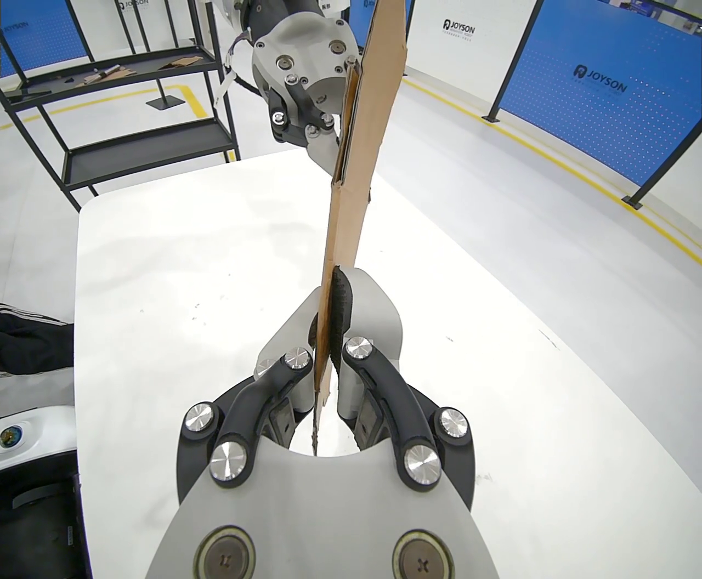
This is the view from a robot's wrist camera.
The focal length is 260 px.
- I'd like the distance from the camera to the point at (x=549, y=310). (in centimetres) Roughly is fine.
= 119
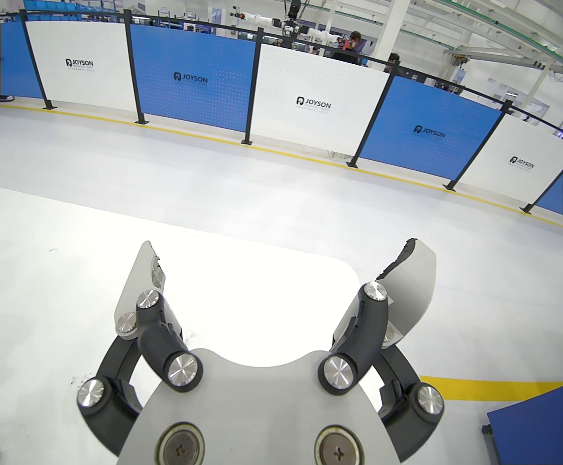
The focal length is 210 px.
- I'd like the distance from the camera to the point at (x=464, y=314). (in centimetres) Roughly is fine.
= 123
